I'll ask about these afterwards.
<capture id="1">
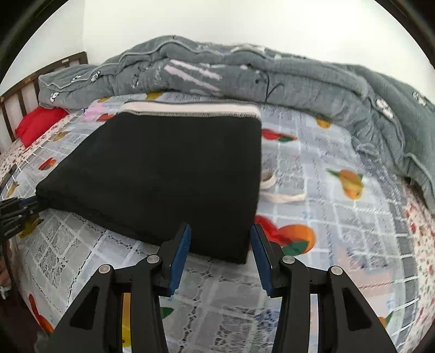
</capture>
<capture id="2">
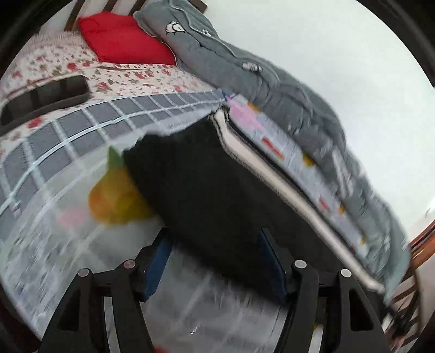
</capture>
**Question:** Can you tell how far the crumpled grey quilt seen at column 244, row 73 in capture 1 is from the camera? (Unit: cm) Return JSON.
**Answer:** {"value_cm": 34.0}

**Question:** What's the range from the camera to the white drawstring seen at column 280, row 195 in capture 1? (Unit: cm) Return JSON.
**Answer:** {"value_cm": 20.5}

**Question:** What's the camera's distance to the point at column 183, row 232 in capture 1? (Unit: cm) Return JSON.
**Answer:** {"value_cm": 10.2}

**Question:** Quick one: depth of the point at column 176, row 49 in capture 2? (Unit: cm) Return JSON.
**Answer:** {"value_cm": 38.5}

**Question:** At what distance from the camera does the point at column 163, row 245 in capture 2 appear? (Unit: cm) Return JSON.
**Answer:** {"value_cm": 9.7}

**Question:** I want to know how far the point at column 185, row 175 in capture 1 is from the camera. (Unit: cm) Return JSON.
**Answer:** {"value_cm": 15.8}

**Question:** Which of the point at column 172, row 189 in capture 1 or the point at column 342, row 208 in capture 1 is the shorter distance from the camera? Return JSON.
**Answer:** {"value": "point at column 172, row 189 in capture 1"}

